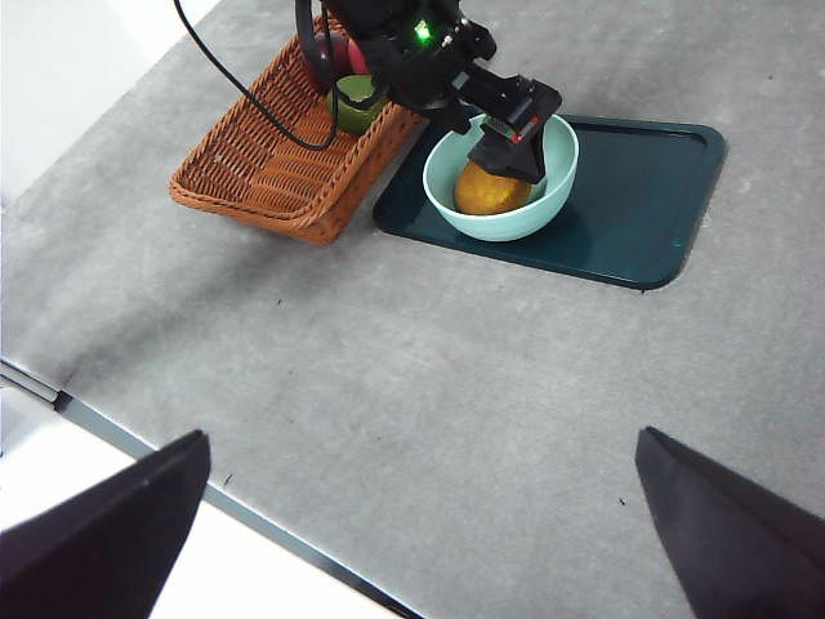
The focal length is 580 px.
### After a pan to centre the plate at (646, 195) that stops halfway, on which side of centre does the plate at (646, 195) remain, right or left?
right

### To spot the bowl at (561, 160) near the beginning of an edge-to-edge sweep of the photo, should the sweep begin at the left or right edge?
right

